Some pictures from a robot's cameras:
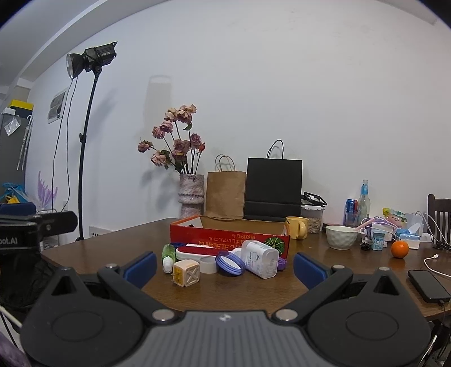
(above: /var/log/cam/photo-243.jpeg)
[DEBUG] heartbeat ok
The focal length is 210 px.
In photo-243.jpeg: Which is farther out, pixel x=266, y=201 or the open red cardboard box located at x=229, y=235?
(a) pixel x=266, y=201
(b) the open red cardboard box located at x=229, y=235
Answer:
a
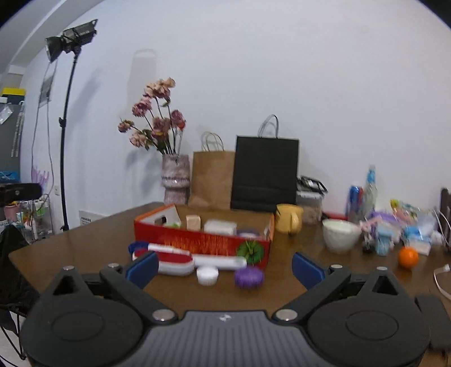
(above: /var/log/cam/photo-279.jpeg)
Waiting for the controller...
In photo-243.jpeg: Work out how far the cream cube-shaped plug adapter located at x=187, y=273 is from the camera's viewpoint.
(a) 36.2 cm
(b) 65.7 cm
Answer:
a
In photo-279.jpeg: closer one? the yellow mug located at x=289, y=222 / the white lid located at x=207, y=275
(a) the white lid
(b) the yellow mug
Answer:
a
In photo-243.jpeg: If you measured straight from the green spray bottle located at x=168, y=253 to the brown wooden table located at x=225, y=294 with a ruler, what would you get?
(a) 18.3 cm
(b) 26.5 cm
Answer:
a
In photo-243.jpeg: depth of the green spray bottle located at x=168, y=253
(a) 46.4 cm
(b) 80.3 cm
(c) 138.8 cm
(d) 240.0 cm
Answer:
a
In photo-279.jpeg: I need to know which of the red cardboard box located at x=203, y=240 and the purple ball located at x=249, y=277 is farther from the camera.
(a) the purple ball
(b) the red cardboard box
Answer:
b
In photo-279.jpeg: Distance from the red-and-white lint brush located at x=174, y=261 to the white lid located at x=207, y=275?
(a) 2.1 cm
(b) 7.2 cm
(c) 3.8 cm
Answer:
b
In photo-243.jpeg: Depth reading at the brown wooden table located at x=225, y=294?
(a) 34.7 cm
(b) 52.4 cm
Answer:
a
